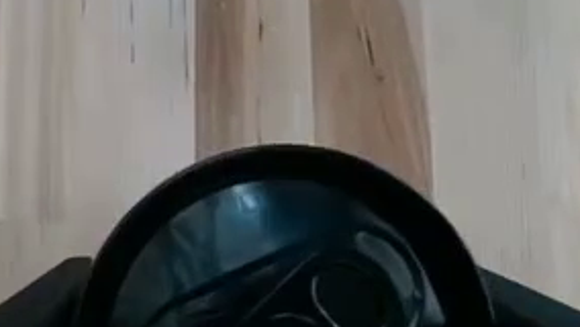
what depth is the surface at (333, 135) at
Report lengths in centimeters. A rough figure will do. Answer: ~25cm
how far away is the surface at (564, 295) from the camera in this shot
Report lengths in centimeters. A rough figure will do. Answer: ~25cm
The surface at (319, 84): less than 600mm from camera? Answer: yes
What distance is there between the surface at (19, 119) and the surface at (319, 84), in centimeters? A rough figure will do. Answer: ~11cm
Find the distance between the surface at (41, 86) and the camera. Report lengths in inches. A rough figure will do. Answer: ~9in
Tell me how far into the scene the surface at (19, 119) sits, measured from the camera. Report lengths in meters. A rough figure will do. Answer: ~0.24m
